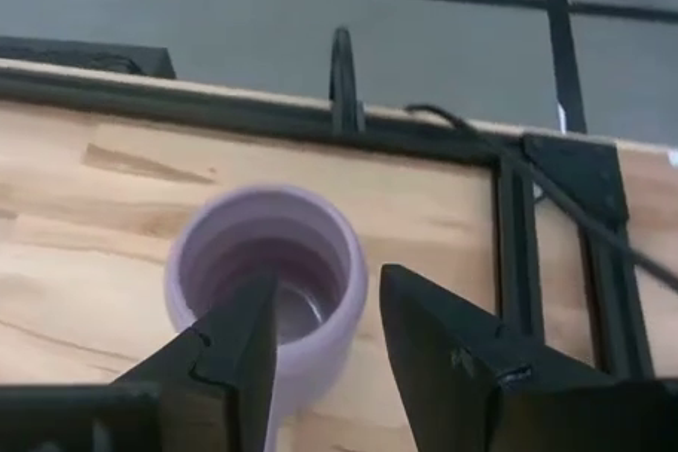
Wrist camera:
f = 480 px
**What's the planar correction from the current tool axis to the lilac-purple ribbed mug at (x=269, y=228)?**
To line the gripper up with the lilac-purple ribbed mug at (x=269, y=228) in its own frame, it should move 1.7 centimeters to the left and 3.8 centimeters down.

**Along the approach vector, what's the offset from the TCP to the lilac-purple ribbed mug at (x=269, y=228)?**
The lilac-purple ribbed mug at (x=269, y=228) is 11.5 centimeters ahead.

